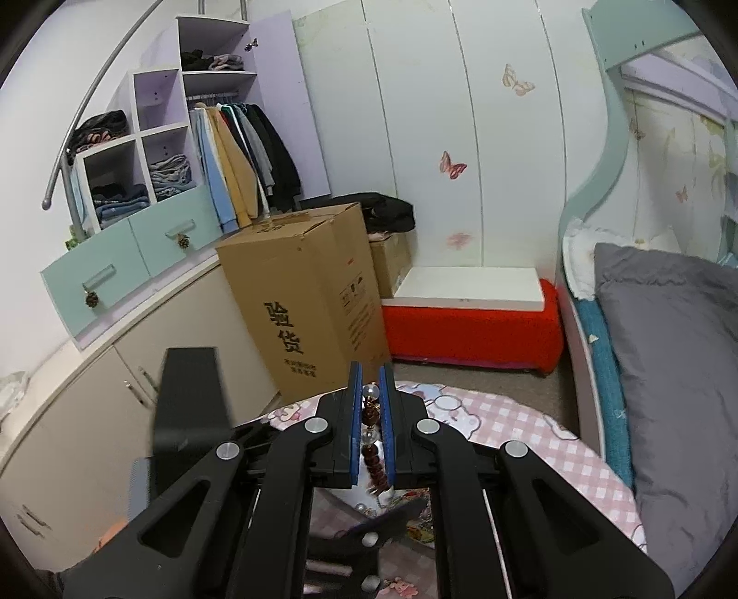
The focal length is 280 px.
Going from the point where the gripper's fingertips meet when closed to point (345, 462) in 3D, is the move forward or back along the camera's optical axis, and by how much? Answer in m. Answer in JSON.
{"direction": "back", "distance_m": 0.065}

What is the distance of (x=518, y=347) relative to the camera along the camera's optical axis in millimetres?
1029

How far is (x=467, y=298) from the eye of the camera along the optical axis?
42.83 inches

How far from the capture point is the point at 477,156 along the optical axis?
3.416ft

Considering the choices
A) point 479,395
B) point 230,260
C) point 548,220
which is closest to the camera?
point 479,395

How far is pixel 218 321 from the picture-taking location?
3.126 ft

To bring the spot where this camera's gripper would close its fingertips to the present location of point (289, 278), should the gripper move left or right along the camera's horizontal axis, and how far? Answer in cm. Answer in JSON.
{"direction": "left", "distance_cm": 22.9}

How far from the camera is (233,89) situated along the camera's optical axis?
110.0cm

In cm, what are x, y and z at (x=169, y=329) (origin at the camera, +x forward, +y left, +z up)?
(76.7, 65.0, -9.6)

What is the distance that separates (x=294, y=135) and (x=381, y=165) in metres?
0.46

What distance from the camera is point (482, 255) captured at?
4.163 ft

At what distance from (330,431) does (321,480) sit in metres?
0.01

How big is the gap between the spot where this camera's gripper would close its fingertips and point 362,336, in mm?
887

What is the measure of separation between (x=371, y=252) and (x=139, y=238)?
87.2cm

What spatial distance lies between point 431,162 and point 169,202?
1079mm

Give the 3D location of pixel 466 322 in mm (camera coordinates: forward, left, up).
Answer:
(1069, -384, -88)

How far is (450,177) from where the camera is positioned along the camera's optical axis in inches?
44.85

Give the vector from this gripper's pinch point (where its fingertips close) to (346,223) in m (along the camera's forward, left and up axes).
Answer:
(0.760, 0.069, 0.280)

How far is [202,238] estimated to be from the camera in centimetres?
95.2

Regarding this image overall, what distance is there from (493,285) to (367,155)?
81.9 centimetres

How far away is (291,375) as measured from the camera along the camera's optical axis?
1.12m

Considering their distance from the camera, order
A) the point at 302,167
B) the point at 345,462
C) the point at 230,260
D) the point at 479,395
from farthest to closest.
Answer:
the point at 302,167 > the point at 230,260 > the point at 479,395 > the point at 345,462

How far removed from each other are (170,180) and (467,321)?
50.87 inches

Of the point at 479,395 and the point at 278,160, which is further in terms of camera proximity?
the point at 278,160

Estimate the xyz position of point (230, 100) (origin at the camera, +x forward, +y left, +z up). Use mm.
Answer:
(1109, 730, 1061)

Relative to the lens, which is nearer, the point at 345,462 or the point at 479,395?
the point at 345,462

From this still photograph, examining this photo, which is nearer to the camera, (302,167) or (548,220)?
(548,220)
